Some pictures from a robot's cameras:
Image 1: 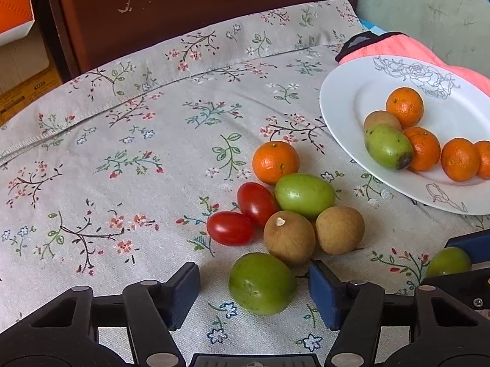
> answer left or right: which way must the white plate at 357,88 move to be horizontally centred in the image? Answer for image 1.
left
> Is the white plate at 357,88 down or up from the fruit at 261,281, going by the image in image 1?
up
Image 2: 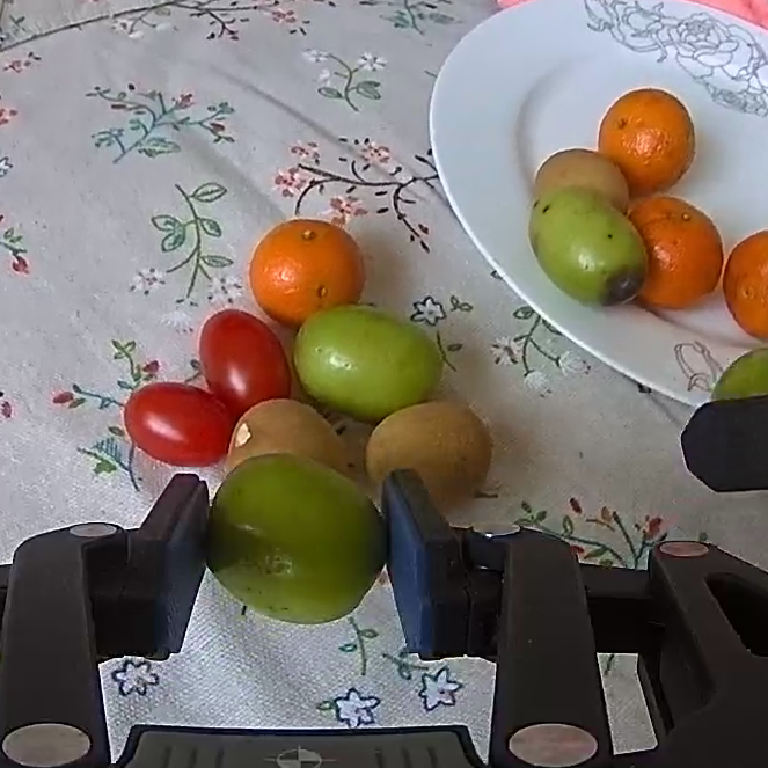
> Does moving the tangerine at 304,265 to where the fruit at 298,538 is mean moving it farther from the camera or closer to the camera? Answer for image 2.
closer
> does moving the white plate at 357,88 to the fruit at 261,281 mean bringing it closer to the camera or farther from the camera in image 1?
closer
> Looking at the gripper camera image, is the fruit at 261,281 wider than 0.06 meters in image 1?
no
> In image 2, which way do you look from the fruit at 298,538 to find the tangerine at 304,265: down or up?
up
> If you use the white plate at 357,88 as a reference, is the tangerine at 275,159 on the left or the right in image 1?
left
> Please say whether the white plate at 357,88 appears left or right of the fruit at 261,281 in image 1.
right
